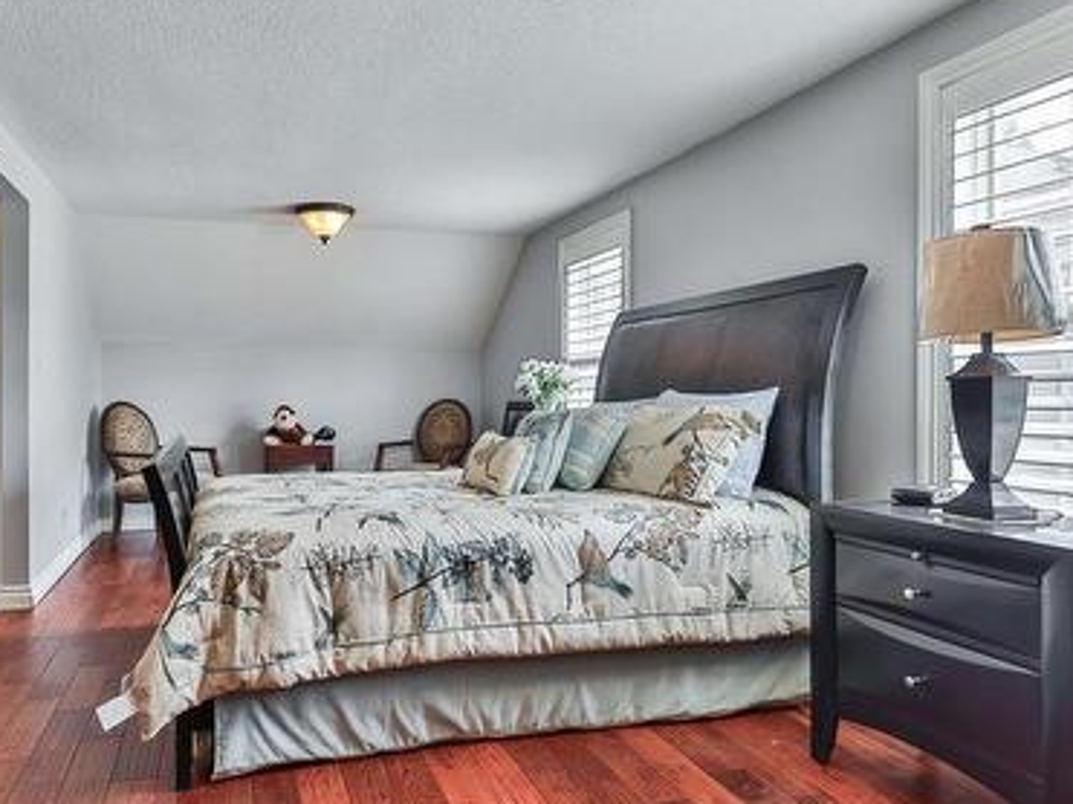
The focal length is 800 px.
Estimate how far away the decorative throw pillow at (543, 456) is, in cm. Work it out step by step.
Endpoints: (543, 410), (543, 493)
Physical span ≈ 31.6 cm
Apparent span = 493 − 410 = 83 px
Distance from the camera = focal length × physical span / apparent span = 800 × 31.6 / 83 = 304.6 cm
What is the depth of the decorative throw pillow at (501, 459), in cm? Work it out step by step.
Endpoints: (466, 455), (528, 470)
Physical span ≈ 24.2 cm
Apparent span = √((528 − 466)² + (470 − 455)²) = 64 px
Distance from the camera = focal length × physical span / apparent span = 800 × 24.2 / 64 = 302.5 cm
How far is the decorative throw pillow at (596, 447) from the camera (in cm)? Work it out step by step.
Endpoints: (607, 402), (568, 490)
Physical span ≈ 37.4 cm
Apparent span = √((607 − 568)² + (490 − 402)²) = 96 px
Distance from the camera = focal length × physical span / apparent span = 800 × 37.4 / 96 = 311.7 cm
